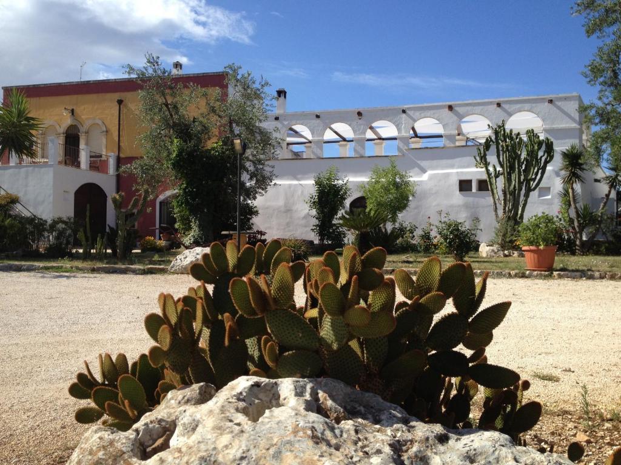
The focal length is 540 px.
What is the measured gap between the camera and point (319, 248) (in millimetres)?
20031

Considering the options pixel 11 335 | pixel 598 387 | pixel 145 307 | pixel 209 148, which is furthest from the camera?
pixel 209 148

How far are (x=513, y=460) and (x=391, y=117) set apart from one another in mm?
22177

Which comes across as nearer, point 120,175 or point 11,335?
point 11,335

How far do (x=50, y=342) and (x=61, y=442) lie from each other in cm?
286

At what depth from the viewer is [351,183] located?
22.5 meters

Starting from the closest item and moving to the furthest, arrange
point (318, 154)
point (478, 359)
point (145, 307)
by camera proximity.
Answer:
point (478, 359)
point (145, 307)
point (318, 154)

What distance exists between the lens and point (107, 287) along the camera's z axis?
10.0 metres

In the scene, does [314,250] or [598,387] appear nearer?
[598,387]

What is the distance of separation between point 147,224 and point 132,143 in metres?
4.04

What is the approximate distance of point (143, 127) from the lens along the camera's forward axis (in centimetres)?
2506

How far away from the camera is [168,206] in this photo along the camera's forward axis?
24.5 metres

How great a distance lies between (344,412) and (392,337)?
0.49 meters

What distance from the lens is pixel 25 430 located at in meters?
2.98

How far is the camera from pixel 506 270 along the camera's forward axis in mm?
12398

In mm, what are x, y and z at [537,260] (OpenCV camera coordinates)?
(5231, 649, 12406)

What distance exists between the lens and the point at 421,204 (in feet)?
71.1

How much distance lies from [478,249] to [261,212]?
9.53 m

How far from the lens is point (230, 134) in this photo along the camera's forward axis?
19.6m

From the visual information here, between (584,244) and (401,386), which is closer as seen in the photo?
(401,386)

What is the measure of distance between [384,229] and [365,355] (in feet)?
58.1

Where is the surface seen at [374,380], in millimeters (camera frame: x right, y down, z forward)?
(227, 526, 1911)

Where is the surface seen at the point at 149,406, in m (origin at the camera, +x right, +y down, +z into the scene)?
(-0.66, 0.72, 2.21)
